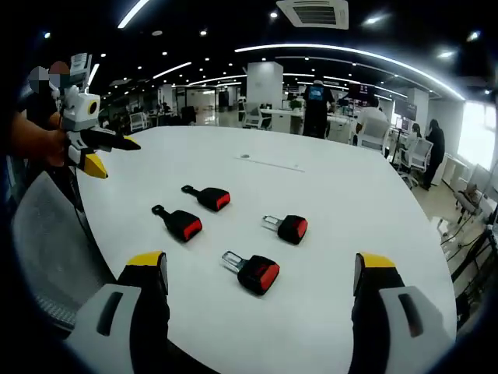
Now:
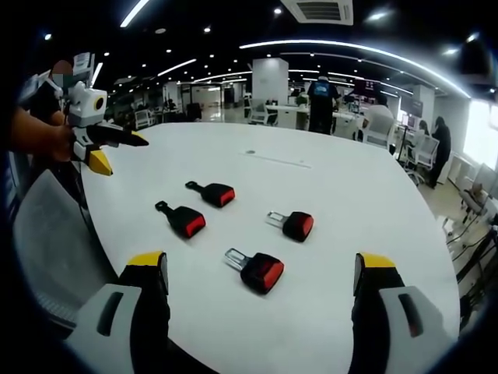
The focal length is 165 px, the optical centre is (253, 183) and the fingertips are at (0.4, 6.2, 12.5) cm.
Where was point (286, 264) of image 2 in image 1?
[282, 266]
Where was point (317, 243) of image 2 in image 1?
[312, 245]
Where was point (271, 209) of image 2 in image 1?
[266, 212]
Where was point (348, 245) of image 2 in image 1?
[343, 246]
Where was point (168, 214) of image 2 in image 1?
[165, 218]
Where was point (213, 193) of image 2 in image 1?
[209, 197]
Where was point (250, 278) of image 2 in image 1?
[247, 280]
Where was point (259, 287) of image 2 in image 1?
[256, 289]
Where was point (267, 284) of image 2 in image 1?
[263, 286]
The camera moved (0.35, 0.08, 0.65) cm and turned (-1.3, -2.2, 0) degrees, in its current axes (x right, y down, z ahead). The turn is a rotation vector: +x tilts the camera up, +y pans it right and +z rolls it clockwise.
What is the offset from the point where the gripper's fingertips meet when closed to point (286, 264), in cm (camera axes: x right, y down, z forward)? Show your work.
Same point in image 1: (282, 266)
Lens distortion: small
Without the rotation = (282, 266) rotated by (1.3, 2.2, 0) degrees = (288, 262)
Shift in x = 288 − 286 = 2 px, too small to triangulate
Depth by eye ≈ 24.0 cm
Right of the camera ≈ 5.4 cm
Down from the camera ≈ 13.2 cm
Offset = (right, down, depth) − fingertips = (5.4, 13.2, 24.0) − (0.4, 6.2, 12.5) = (5.0, 7.0, 11.5) cm
Between the fingers? no
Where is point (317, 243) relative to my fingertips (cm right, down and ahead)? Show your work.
Same point in image 1: (312, 245)
Lens distortion: small
Without the rotation = (312, 245) rotated by (1.3, 2.2, 0) degrees = (319, 242)
Shift in x = 319 − 317 = 2 px, too small to triangulate
Depth by eye ≈ 27.6 cm
Right of the camera ≈ 11.8 cm
Down from the camera ≈ 11.2 cm
Offset = (right, down, depth) − fingertips = (11.8, 11.2, 27.6) − (0.4, 6.2, 12.5) = (11.4, 5.0, 15.1) cm
Between the fingers? no
